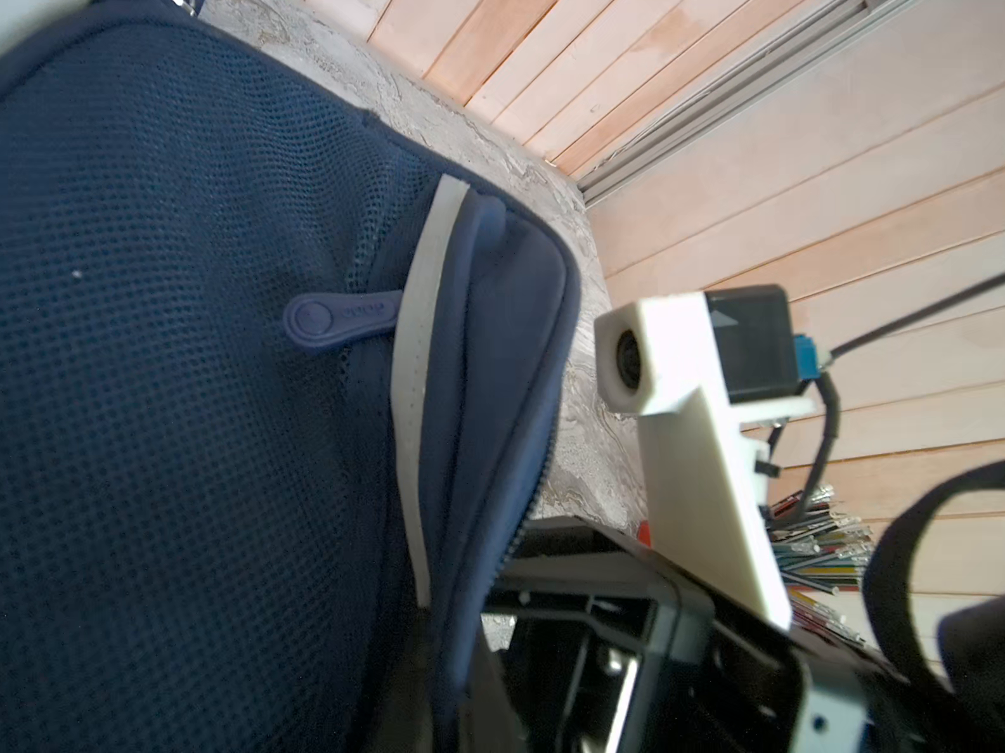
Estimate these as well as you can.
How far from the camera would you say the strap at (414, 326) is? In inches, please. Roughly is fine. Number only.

4

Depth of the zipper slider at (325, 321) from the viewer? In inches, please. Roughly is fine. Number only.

4

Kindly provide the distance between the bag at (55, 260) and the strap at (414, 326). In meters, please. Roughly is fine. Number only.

0.07

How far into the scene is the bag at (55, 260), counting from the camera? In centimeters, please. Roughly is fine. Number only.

8

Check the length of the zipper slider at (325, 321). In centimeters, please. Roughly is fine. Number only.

3

